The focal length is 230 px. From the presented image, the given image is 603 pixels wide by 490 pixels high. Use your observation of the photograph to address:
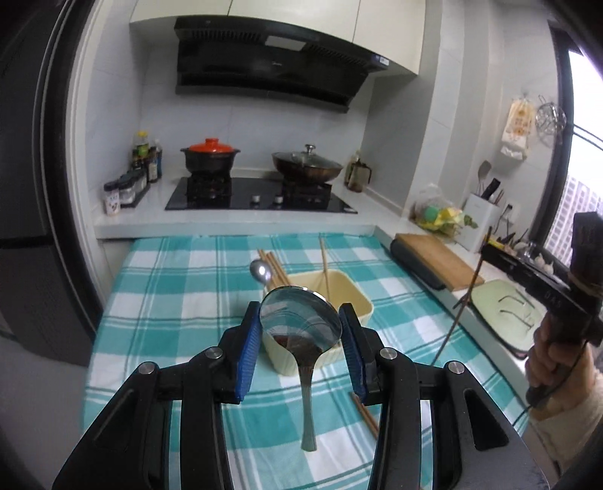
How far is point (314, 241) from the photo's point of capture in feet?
2.514

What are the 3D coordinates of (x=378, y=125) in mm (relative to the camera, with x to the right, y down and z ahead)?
(437, -688, 1110)

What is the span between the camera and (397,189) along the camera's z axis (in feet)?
3.396

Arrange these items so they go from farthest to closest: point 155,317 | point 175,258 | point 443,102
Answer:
1. point 443,102
2. point 175,258
3. point 155,317

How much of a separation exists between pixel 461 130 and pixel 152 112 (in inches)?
58.56

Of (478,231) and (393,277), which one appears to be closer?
(393,277)

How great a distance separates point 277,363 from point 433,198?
3.124 feet

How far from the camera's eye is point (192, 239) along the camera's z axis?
64.9 centimetres

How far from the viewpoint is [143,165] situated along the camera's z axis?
0.828 metres

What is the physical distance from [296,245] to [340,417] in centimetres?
52.4

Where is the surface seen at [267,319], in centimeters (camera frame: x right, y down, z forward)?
(-1.5, 3.3, 10.7)

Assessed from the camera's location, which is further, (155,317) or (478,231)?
(478,231)

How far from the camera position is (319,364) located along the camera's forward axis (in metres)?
0.368

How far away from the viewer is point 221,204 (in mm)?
779

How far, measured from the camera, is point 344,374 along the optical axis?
37.1 cm

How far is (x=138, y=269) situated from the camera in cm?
49.2

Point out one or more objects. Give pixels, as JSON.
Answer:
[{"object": "spoon", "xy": [300, 324]}, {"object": "holder", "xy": [354, 298]}]

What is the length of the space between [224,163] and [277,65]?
20.03 inches
